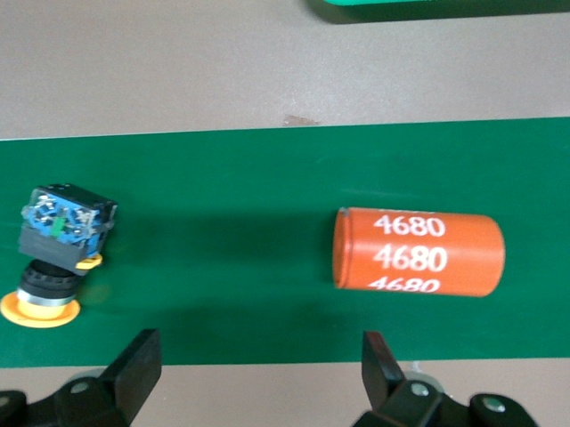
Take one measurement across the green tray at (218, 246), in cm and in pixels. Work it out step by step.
True size ~ 14.4 cm
Opposite edges: (282, 129), (287, 361)
Apparent size = sqrt((287 - 282)**2 + (361 - 129)**2) = 232 px
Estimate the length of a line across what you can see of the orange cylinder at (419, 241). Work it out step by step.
True size ~ 4.2 cm
Opposite edges: (416, 292), (421, 212)
Apparent size = sqrt((421 - 416)**2 + (292 - 212)**2) = 80 px
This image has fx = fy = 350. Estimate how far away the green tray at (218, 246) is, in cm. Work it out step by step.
Distance from the camera = focal length * true size / apparent size = 350 * 14.4 / 232 = 21.7 cm
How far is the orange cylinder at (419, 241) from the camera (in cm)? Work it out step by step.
Distance from the camera = focal length * true size / apparent size = 350 * 4.2 / 80 = 18.4 cm
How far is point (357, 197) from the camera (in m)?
0.203
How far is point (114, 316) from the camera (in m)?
0.218
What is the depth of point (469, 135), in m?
0.195
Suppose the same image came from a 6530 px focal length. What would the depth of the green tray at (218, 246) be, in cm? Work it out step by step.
Distance from the camera = focal length * true size / apparent size = 6530 * 14.4 / 232 = 405.3 cm
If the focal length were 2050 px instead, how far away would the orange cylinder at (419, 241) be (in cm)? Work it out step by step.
Distance from the camera = focal length * true size / apparent size = 2050 * 4.2 / 80 = 107.6 cm
